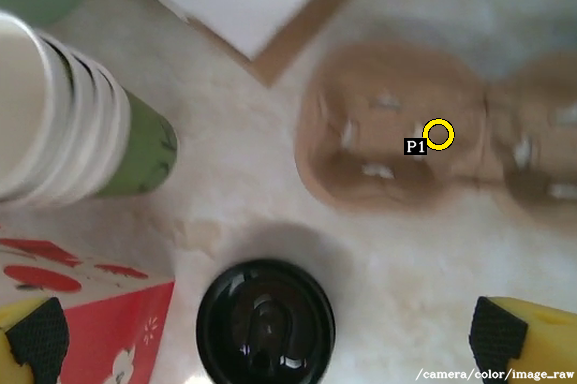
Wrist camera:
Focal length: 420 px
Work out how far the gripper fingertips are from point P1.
22.4cm
